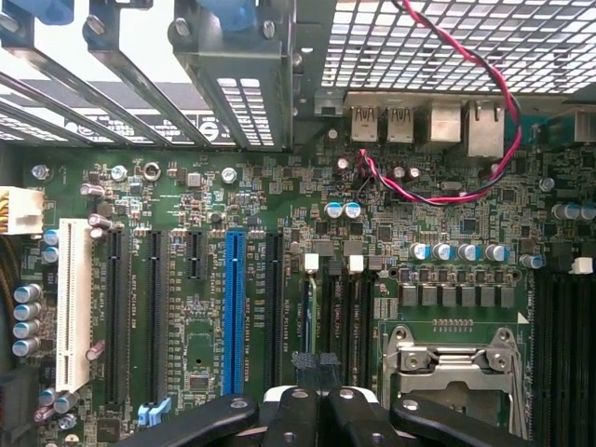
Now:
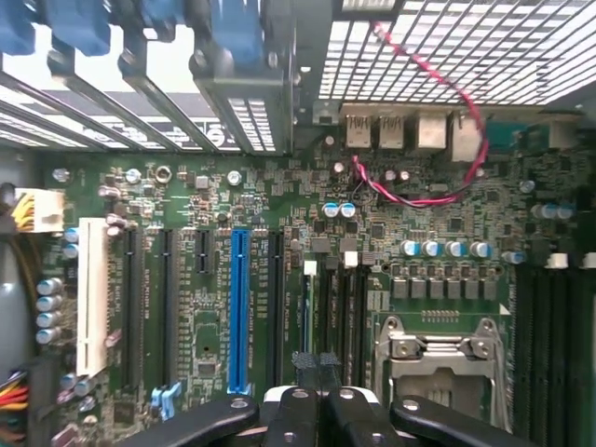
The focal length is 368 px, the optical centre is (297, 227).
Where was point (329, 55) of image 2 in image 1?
[334, 32]
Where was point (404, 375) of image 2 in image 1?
[414, 390]
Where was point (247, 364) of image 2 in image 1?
[243, 377]
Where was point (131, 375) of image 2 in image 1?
[116, 390]
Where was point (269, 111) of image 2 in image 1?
[266, 96]
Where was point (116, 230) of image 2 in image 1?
[100, 232]
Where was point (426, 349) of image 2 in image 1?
[437, 362]
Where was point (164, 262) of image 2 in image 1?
[152, 266]
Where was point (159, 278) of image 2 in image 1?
[147, 284]
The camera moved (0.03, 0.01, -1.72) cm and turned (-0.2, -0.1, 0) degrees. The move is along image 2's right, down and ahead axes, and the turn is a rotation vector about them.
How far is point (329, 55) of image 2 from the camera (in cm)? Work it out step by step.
Match in image 1: (334, 32)
Lens distortion: small
Without the rotation = (334, 32) rotated by (0.2, 0.1, 0) degrees = (335, 30)
Disparity in y = 30 - 55 = -25 px
Pixels from centre = 30 - 227 = -197 px
Depth = (focal length · move down - pixels from centre · move ahead) / disparity = (368 · 0.01 - (-197) · (-1.72)) / (-25) = (3.68 - 338.84) / (-25) = -335.16 / (-25) = 13.4 cm
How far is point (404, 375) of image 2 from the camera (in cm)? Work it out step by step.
Match in image 1: (414, 390)
Lens distortion: small
Without the rotation = (414, 390) rotated by (0.2, 0.1, 0) degrees = (415, 389)
Disparity in y = 389 - 375 = 14 px
Pixels from centre = 389 - 227 = 162 px
Depth = (focal length · move down - pixels from centre · move ahead) / disparity = (368 · 0.01 - 162 · (-1.72)) / 14 = (3.68 - (-278.64)) / 14 = 282.32 / 14 = 20.2 cm
